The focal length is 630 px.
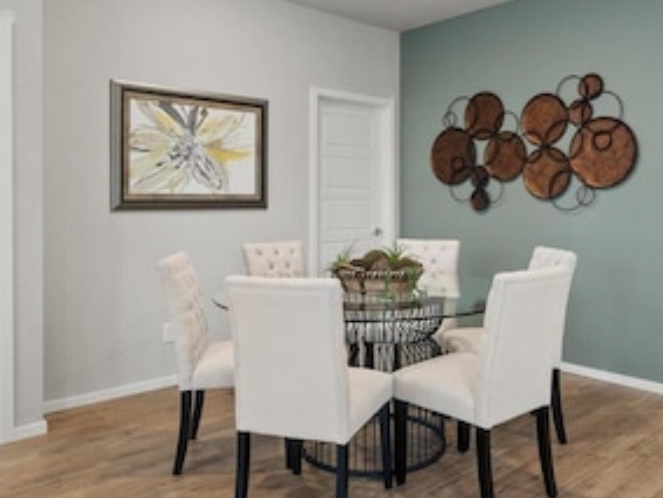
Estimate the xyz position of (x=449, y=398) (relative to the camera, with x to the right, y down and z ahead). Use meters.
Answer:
(0.45, 0.55, 2.39)

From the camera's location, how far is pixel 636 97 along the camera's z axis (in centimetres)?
371

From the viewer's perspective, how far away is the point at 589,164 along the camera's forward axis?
3953 mm

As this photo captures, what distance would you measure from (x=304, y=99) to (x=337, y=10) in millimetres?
750

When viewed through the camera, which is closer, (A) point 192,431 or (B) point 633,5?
(A) point 192,431

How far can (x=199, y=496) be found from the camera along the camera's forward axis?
2634mm

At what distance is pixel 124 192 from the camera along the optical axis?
3924 millimetres

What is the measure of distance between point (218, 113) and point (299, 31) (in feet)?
3.19

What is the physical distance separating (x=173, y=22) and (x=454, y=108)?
220cm

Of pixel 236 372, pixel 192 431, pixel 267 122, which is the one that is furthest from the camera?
pixel 267 122

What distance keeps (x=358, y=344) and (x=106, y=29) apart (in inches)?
94.6

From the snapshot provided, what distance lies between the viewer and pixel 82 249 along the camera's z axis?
3.82 meters

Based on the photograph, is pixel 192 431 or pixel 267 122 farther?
pixel 267 122

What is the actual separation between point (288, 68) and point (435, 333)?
97.9 inches

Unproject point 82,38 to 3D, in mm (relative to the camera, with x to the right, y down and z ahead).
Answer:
(-1416, -1227, 3717)

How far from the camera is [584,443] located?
3.02m

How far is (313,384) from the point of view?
217 centimetres

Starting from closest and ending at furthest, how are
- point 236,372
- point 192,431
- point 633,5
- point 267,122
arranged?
point 236,372 < point 192,431 < point 633,5 < point 267,122

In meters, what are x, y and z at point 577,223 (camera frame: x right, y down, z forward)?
(1.66, -0.18, 4.09)

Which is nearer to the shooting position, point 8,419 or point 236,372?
point 236,372

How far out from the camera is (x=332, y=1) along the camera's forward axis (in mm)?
4542

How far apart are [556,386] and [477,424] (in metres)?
0.91

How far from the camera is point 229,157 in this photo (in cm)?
436
